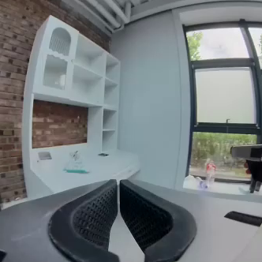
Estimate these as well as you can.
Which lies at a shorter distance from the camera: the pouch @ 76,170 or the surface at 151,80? the pouch @ 76,170
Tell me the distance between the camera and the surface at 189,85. 4.1 feet
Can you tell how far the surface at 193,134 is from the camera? 5.2 feet
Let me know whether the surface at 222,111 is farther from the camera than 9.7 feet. no
